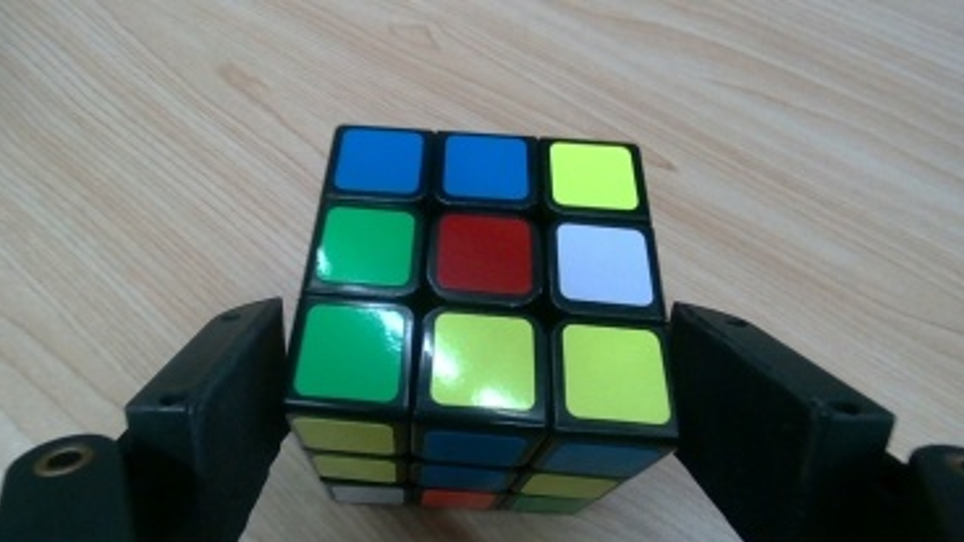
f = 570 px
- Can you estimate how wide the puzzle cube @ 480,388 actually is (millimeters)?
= 48
